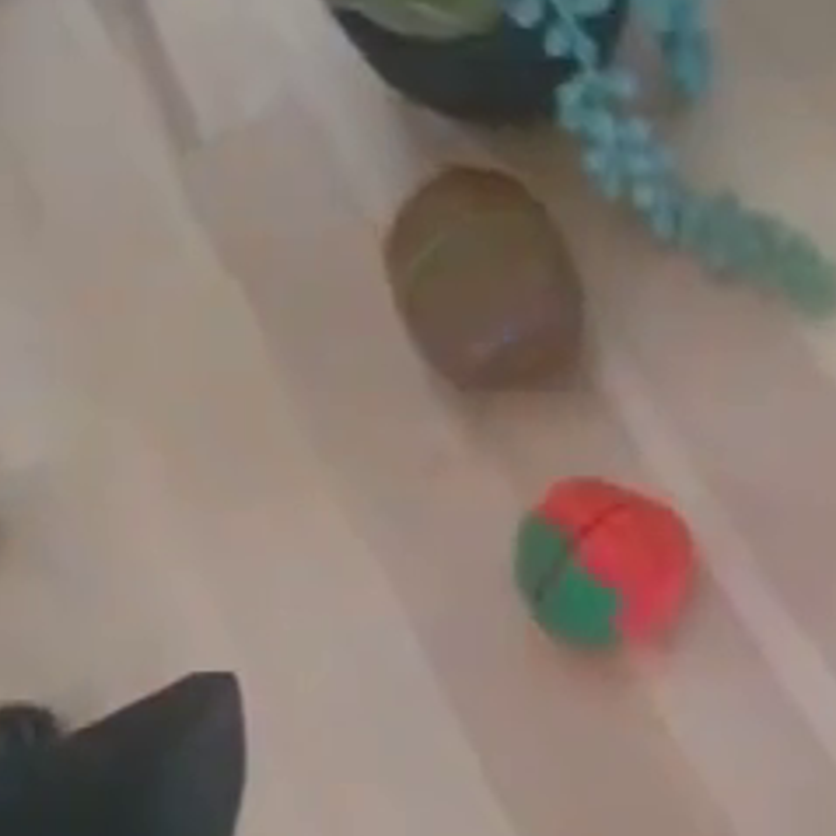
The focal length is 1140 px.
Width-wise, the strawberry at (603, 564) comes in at 4.7 cm.
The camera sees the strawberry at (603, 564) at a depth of 28.5 cm.
